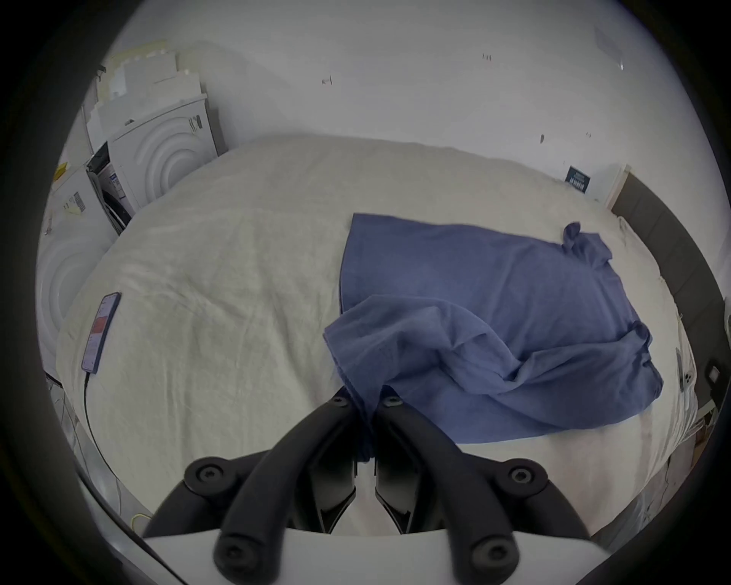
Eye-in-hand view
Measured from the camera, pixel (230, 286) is 246 mm away.
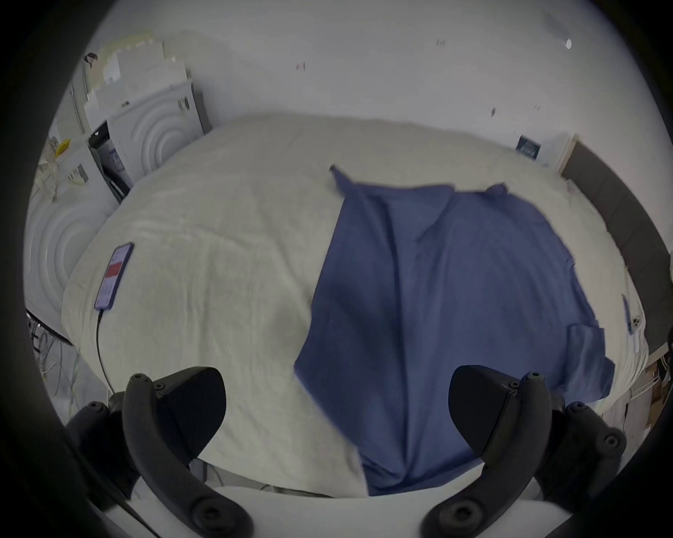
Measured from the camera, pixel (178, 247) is 303 mm away.
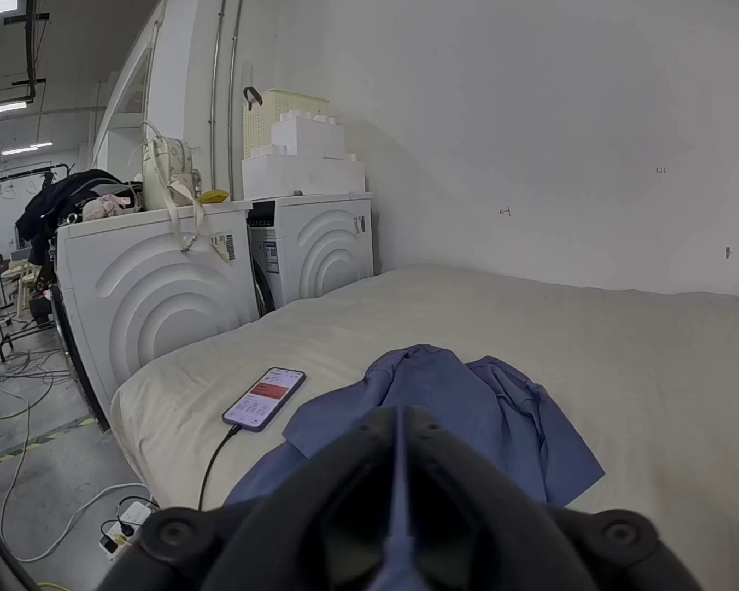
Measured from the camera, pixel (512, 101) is 993 mm away.
